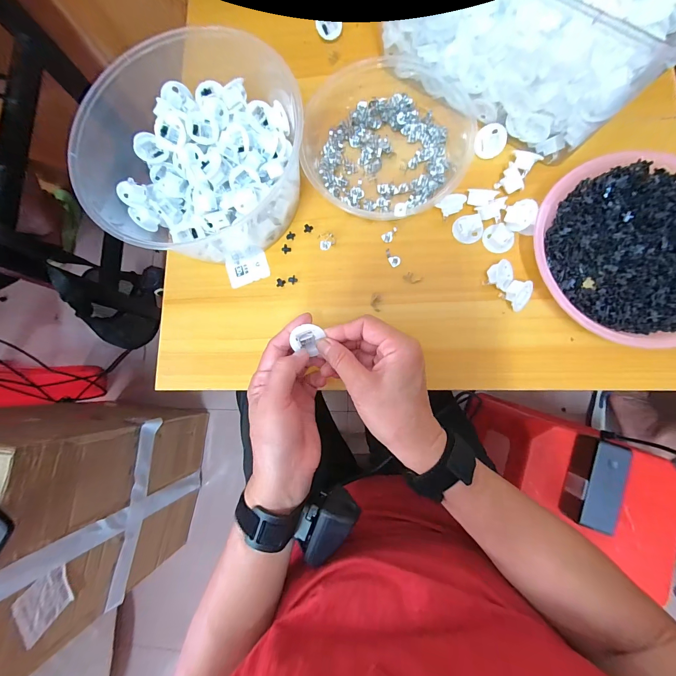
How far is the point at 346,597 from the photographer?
0.808ft

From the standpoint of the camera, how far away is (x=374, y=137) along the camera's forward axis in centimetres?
37.7

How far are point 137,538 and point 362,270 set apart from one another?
69.9 cm

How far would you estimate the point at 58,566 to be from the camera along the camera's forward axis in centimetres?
46.7

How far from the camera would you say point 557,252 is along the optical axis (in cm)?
32.4

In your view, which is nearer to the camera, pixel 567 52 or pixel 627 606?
pixel 627 606

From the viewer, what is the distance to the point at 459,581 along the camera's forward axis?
24.4cm

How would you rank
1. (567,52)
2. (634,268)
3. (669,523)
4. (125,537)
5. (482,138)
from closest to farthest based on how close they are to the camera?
(567,52) < (634,268) < (482,138) < (669,523) < (125,537)

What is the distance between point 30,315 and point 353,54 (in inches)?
48.09

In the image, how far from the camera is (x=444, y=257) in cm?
35.5

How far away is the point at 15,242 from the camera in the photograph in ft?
1.52

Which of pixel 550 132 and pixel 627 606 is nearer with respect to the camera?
pixel 627 606

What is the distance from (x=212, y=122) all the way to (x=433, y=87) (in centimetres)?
25.7

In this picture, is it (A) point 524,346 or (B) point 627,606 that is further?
(A) point 524,346

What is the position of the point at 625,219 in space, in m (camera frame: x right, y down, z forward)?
(0.296, -0.122, 0.323)

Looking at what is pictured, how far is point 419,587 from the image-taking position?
24.1 centimetres

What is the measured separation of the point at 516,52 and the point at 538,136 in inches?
3.25

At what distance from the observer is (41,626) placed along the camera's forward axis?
454mm

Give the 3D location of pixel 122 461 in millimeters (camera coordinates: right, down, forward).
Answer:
(-397, 227, 580)

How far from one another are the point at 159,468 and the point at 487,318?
28.50 inches

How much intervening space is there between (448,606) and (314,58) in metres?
0.60

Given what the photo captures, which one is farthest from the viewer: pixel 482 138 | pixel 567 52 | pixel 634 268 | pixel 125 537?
pixel 125 537

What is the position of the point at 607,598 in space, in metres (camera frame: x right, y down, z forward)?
(0.189, 0.182, 0.220)
